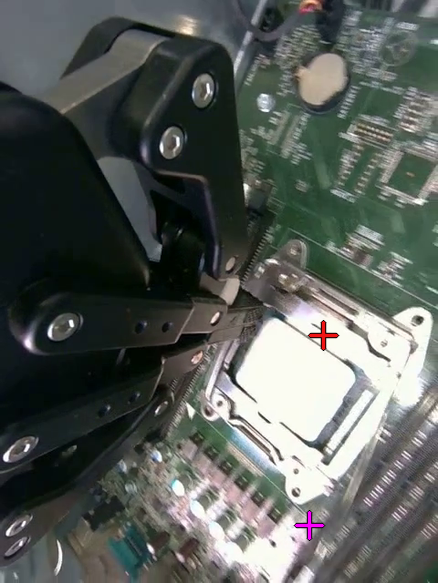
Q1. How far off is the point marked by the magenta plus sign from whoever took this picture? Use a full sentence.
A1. The z-distance from the camera to the point marked by the magenta plus sign is 6 inches.

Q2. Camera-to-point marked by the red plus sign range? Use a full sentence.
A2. The distance from the camera to the point marked by the red plus sign is 6 inches.

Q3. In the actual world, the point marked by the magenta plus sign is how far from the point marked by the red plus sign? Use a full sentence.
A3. The segment joining the point marked by the magenta plus sign and the point marked by the red plus sign has a length of 3 inches.

